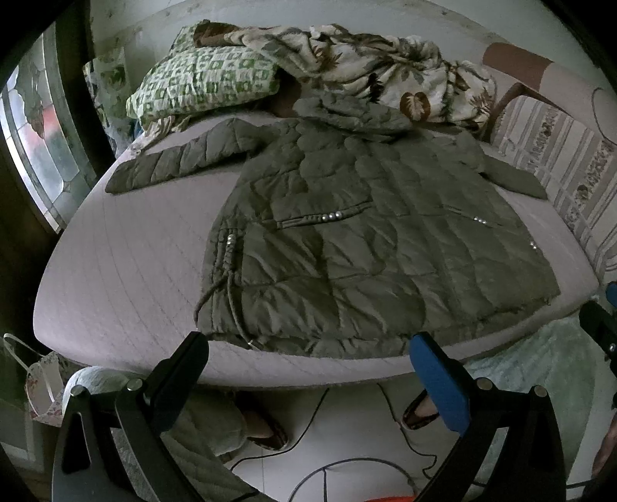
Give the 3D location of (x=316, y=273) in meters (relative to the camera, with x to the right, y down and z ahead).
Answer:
(0.009, 0.009, 0.246)

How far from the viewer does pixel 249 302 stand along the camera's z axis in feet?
0.69

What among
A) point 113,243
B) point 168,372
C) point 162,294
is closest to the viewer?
point 168,372

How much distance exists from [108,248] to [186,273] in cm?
20.3

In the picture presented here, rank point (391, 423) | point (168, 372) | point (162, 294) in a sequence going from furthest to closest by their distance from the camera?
point (391, 423) → point (162, 294) → point (168, 372)

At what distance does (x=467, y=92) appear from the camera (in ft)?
1.86

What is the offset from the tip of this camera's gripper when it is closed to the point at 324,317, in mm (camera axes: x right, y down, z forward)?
(16, 12, 76)

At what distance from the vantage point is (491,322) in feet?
0.73

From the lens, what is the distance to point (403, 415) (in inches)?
19.81

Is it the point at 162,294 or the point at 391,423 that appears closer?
the point at 162,294

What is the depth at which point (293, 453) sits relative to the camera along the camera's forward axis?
1.515ft

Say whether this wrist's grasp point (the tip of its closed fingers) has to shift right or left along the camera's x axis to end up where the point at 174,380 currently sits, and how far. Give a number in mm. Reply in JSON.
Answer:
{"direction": "left", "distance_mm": 50}

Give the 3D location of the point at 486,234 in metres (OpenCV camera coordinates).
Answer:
(0.276, -0.047, 0.287)

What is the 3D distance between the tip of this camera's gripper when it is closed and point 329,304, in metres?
0.09

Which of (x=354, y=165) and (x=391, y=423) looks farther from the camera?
(x=391, y=423)

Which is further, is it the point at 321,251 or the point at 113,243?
the point at 113,243

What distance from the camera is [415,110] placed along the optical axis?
601mm

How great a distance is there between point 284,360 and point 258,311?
2.64 inches

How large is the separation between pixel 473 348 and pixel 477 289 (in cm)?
7.9

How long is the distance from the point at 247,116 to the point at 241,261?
620 millimetres

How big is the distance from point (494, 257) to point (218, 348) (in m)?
0.37

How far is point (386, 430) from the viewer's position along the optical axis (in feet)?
1.60

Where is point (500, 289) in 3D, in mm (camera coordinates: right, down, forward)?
(246, 31, 226)

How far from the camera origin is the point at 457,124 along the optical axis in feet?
1.98

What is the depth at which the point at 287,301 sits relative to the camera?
0.693 ft

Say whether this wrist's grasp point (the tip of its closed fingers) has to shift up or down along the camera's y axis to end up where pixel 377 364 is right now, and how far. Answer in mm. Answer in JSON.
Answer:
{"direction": "down", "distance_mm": 75}

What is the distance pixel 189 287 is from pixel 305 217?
0.562 ft
